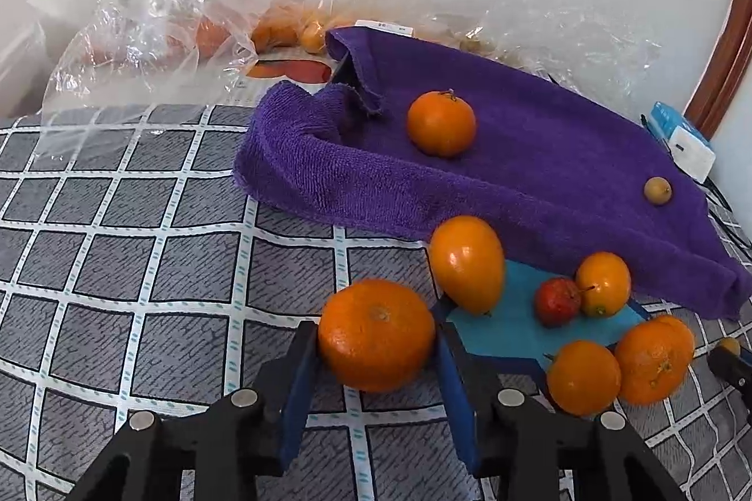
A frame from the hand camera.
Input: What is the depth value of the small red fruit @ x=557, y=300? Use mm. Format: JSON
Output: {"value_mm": 142}
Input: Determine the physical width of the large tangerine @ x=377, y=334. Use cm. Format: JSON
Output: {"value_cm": 3.6}
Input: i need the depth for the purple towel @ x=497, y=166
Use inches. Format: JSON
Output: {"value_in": 8.6}
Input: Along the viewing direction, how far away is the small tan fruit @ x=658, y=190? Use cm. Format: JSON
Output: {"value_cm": 23.5}
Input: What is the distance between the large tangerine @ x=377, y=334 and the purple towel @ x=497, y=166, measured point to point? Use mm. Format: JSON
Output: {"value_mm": 160}
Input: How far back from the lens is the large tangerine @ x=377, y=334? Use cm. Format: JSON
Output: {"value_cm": 10.1}
